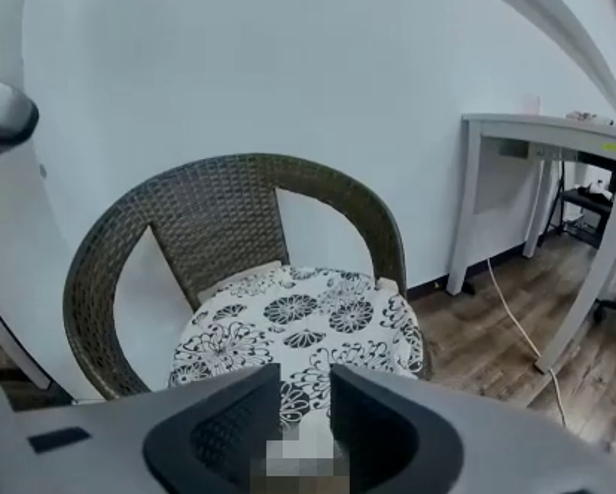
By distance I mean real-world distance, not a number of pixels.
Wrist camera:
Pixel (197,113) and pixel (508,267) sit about 1532 millimetres from each other.
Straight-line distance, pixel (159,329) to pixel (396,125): 951 millimetres.
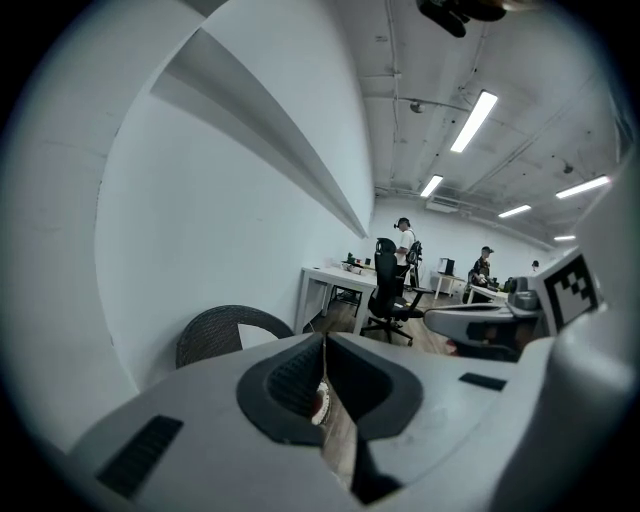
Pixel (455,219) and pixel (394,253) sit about 4741 millimetres from each other.
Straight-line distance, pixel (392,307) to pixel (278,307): 1130 millimetres.
